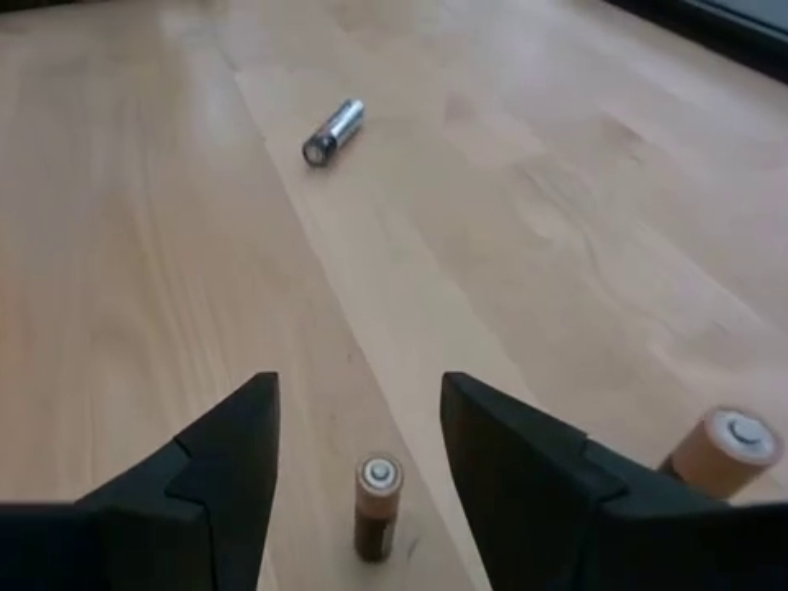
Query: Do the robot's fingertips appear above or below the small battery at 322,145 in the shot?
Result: below
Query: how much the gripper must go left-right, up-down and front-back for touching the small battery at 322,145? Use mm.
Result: left: 7; up: 35; forward: 173
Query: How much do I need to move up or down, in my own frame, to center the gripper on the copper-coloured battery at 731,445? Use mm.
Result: down: 8
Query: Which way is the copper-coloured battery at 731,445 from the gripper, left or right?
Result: right
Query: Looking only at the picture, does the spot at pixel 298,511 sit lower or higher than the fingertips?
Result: lower
